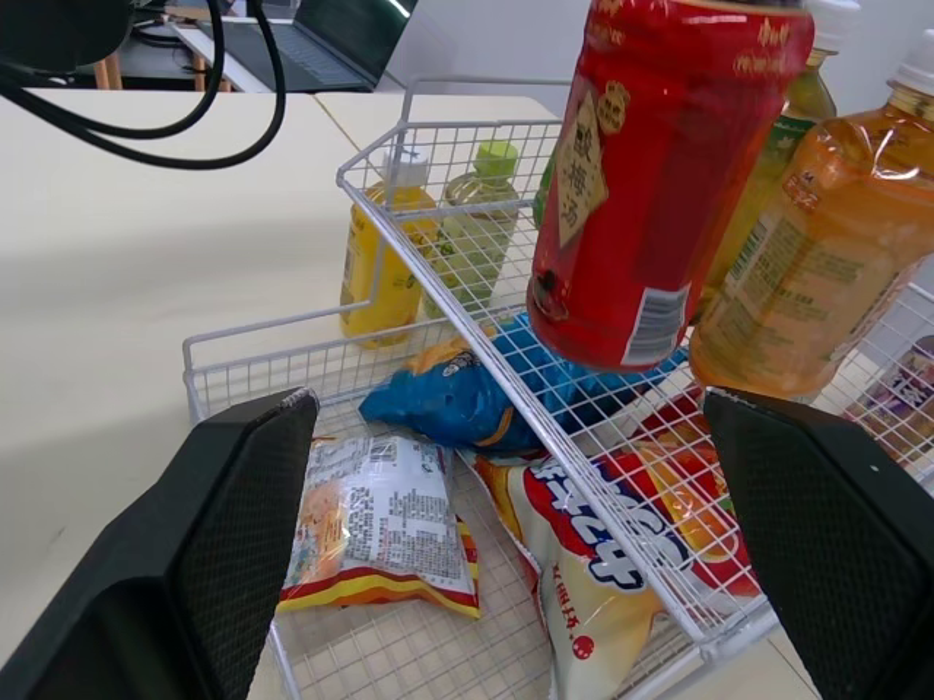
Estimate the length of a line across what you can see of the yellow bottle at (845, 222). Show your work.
Actual size: about 5.5 cm
Endpoints: (782, 186), (917, 264)
Apparent size = sqrt((917 - 782)^2 + (264 - 186)^2) = 156 px
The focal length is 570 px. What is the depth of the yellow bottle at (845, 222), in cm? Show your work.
Distance from the camera = focal length * actual size / apparent size = 570 * 5.5 / 156 = 20.1 cm
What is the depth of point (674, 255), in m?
0.18
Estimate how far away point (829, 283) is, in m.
0.21
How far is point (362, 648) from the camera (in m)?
0.29
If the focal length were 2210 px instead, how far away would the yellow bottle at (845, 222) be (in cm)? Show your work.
Distance from the camera = focal length * actual size / apparent size = 2210 * 5.5 / 156 = 77.9 cm
